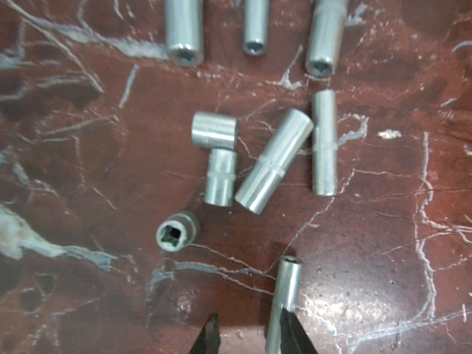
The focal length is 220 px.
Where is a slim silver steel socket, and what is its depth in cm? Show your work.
Pixel: (180, 20)
Opposite edges: (166, 33), (203, 32)
Size in the image = sqrt((203 - 166)^2 + (33 - 32)^2) = 37 px
Physical size ≈ 1.6 cm
Depth = focal length * physical size / size in the image = 220 * 1.6 / 37 = 9.5 cm
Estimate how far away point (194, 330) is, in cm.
11.9
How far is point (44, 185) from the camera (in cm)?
11.4
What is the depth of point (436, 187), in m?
0.115
